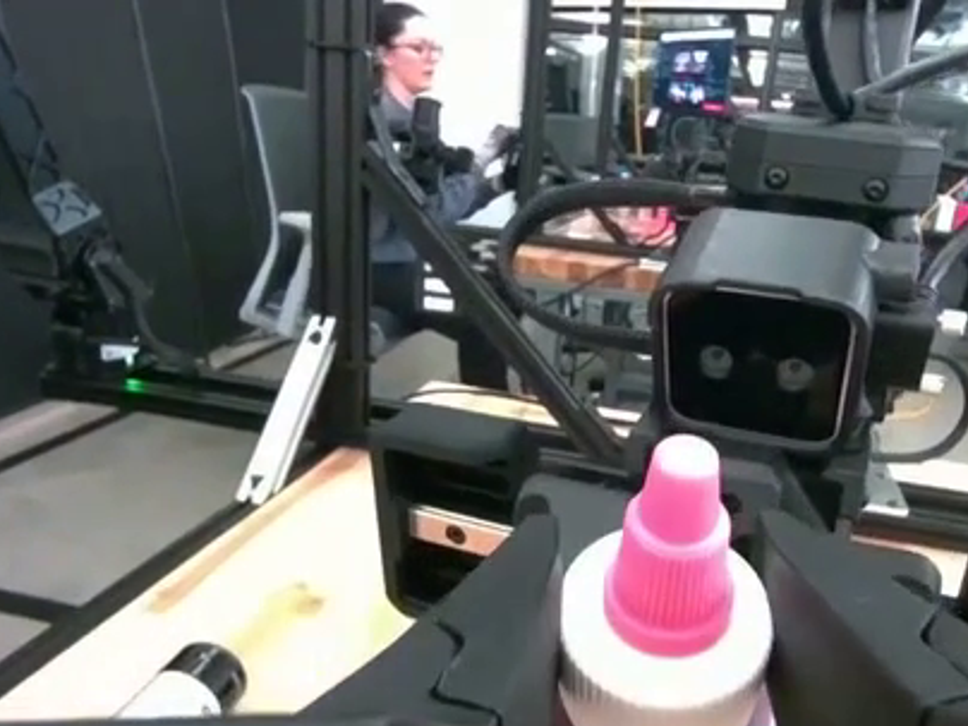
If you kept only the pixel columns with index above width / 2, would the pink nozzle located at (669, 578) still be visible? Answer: Yes.
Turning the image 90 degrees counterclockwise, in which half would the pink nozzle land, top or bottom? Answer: Top.
